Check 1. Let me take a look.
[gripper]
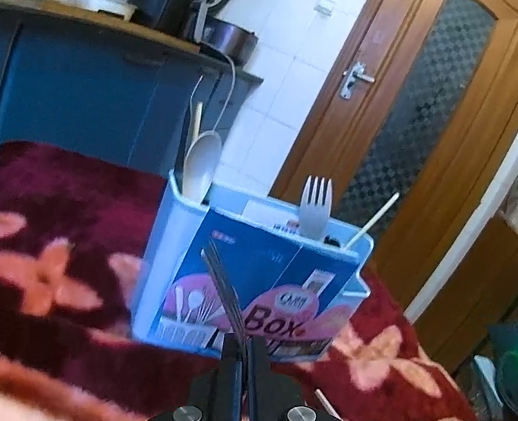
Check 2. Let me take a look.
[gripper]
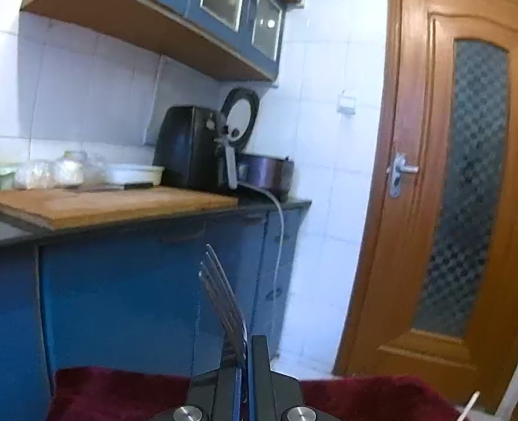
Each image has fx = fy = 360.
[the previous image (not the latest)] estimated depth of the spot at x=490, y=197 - 54.4 inches.
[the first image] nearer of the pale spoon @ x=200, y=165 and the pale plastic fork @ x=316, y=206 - The pale spoon.
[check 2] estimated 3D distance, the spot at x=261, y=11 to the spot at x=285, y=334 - 58.6 inches.
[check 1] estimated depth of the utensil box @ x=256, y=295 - 9.6 inches.
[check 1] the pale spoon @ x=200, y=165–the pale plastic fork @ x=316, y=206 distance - 4.2 inches.
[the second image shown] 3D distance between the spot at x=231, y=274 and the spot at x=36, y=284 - 26.1 inches.
